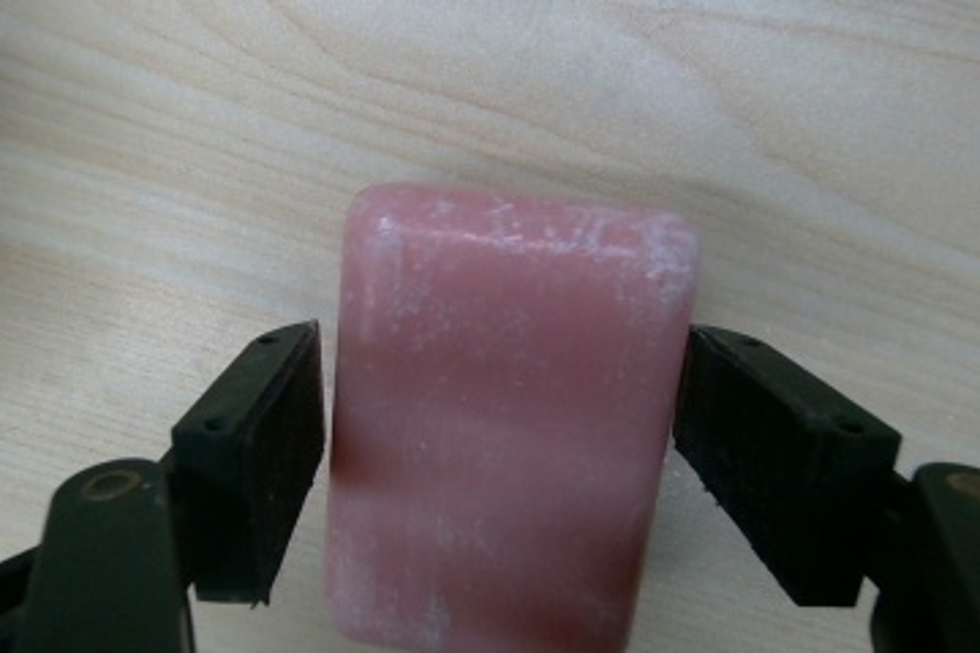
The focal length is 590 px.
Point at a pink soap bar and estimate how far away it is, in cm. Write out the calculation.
Location: (518, 295)
Edge pixels: (337, 409), (664, 442)
Span in pixels = √((664 - 337)² + (442 - 409)²) = 329 px
Actual span ≈ 4.3 cm
Distance from the camera = focal length × actual span / span in pixels = 590 × 4.3 / 329 = 7.7 cm
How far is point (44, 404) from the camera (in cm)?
13.1
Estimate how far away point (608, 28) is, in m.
0.105
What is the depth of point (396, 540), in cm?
8.1
